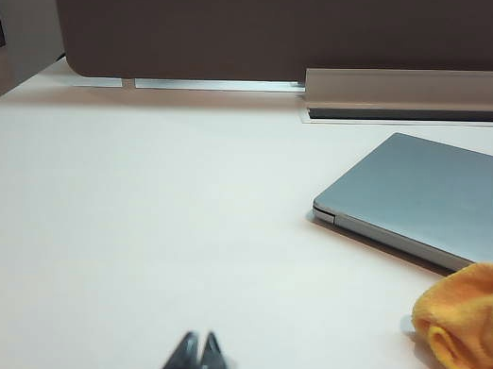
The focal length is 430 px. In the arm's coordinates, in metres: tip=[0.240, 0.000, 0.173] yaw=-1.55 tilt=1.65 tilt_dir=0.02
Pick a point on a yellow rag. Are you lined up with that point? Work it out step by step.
Yellow rag: at (476, 317)
Where the gripper would land if it went straight down: below the image
Offset right in the image ≈ 0.151 m
Offset up in the image ≈ 0.134 m
Image right, in the arm's axes = (cos(yaw), sin(yaw)) = (cos(-1.55), sin(-1.55)) = (0.021, -1.000)
Image up, in the arm's axes = (-sin(yaw), cos(yaw)) = (1.000, 0.021)
Move = offset right × image right + offset up × image up = 0.151 × (0.021, -1.000) + 0.134 × (1.000, 0.021) = (0.137, -0.148) m
New position = tip + move = (0.240, 0.000) + (0.137, -0.148) = (0.377, -0.148) m
Distance to move = √(0.137² + (-0.148)²) = 0.202 m
Lined up (within 0.02 m)? 0.202 ≥ 0.02, so no
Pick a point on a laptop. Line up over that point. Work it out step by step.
Laptop: at (455, 207)
Where the gripper would land if it went straight down: below the image
Offset right in the image ≈ 0.206 m
Offset up in the image ≈ 0.286 m
Image right, in the arm's axes = (cos(yaw), sin(yaw)) = (cos(-1.55), sin(-1.55)) = (0.021, -1.000)
Image up, in the arm's axes = (-sin(yaw), cos(yaw)) = (1.000, 0.021)
Move = offset right × image right + offset up × image up = 0.206 × (0.021, -1.000) + 0.286 × (1.000, 0.021) = (0.290, -0.200) m
New position = tip + move = (0.240, 0.000) + (0.290, -0.200) = (0.530, -0.200) m
Distance to move = √(0.290² + (-0.200)²) = 0.352 m
Already lined up (within 0.02 m)? 0.352 ≥ 0.02, so no
